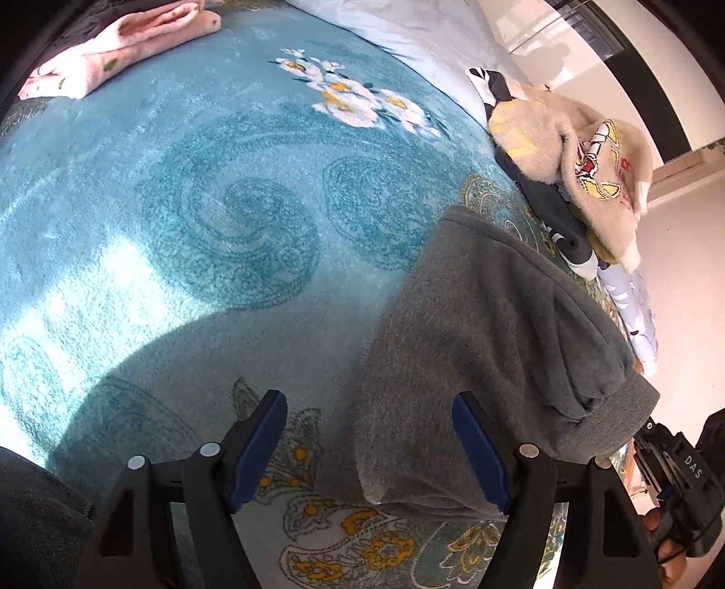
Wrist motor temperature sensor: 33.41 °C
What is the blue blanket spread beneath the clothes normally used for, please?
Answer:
It is normally used for keeping warm in bed.
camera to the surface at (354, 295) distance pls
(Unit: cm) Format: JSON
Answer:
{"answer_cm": 17.7}
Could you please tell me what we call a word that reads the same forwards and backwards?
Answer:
A word that reads the same forwards and backwards is called a palindrome.
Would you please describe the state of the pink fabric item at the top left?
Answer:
The pink fabric item is folded.
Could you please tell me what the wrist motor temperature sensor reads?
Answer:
The wrist motor temperature sensor reads 33.41 °C.
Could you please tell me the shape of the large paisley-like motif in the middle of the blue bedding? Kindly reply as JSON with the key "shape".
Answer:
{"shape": "spiral"}
